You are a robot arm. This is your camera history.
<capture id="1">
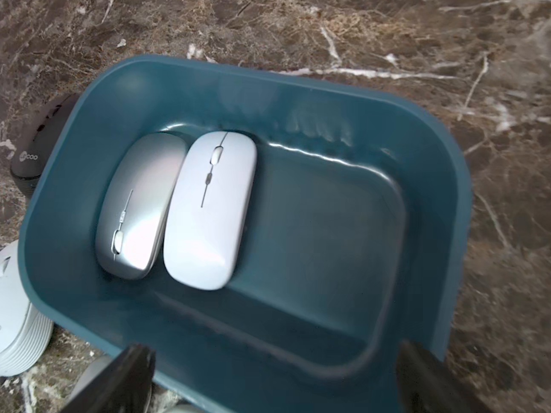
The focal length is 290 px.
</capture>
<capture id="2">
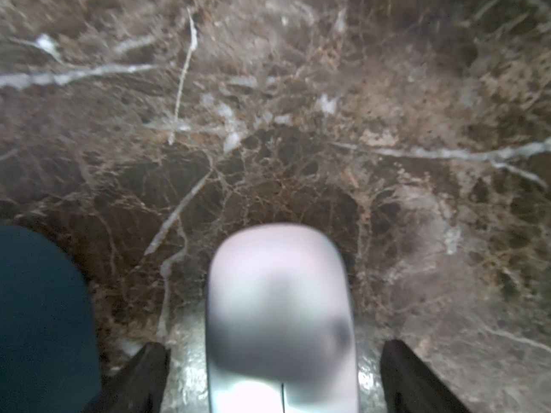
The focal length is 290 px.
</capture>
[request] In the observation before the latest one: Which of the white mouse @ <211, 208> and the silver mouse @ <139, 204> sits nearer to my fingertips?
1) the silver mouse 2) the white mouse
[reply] 2
